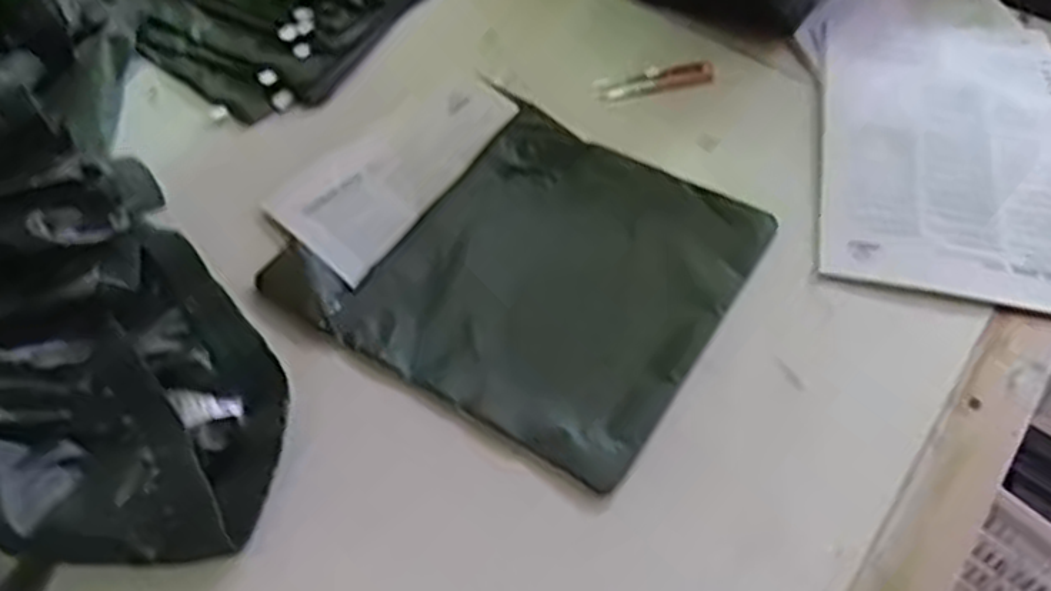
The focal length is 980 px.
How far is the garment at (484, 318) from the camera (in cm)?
71.4
